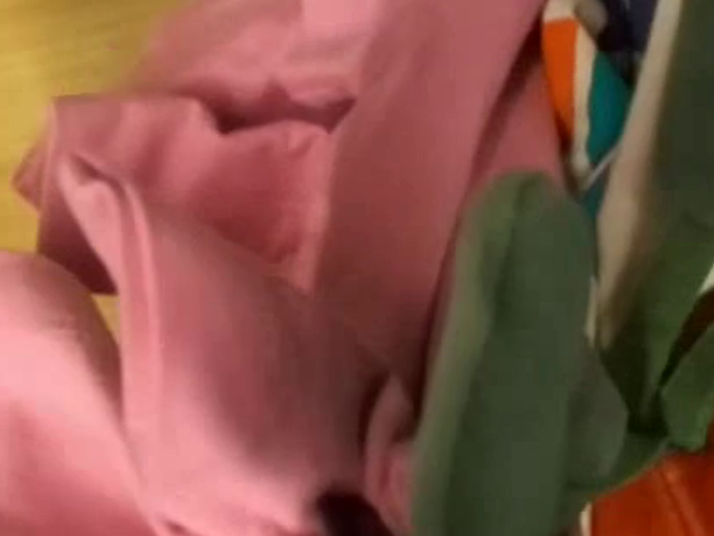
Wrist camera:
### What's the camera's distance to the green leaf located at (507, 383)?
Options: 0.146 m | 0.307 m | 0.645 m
0.146 m

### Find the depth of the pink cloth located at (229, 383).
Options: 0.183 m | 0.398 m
0.183 m

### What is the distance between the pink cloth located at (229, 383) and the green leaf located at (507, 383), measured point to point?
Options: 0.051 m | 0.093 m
0.051 m

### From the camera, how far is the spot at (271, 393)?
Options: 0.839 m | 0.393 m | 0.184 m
0.184 m

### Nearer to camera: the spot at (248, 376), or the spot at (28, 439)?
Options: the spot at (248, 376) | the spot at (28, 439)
the spot at (248, 376)

